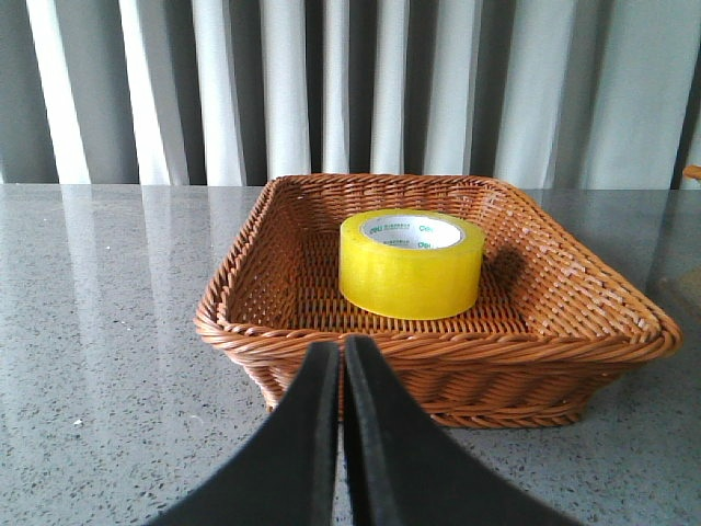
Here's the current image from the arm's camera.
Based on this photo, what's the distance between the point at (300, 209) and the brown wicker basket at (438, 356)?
I'd say 32.2 centimetres.
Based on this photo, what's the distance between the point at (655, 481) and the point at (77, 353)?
I'd say 34.8 centimetres.
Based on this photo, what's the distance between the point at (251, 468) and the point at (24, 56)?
I'd say 83.5 centimetres.
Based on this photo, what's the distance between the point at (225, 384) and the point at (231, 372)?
I'd say 1.3 centimetres.
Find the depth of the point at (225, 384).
Somewhere near 33.0 centimetres.
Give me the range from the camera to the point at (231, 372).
About 34.2 centimetres from the camera.
